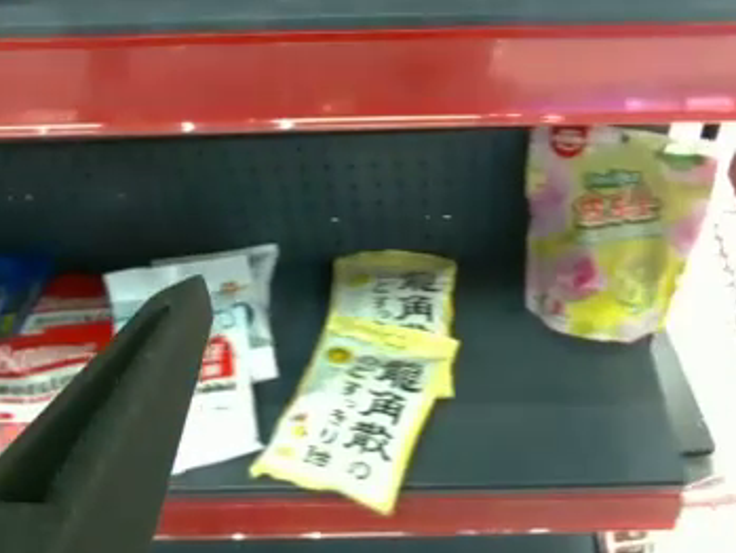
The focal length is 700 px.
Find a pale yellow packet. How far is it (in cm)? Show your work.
Position in the image: (378, 376)
Opposite edges: (299, 384), (418, 433)
Size in pixels = √((418 − 299)² + (433 − 384)²) = 129 px
Physical size ≈ 12.2 cm
Depth = focal length × physical size ÷ size in pixels = 700 × 12.2 ÷ 129 = 66.2 cm
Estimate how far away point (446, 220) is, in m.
0.744
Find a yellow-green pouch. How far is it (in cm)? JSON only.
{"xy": [612, 231], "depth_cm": 64.5}
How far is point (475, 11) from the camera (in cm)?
27.4
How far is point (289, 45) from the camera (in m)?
0.283
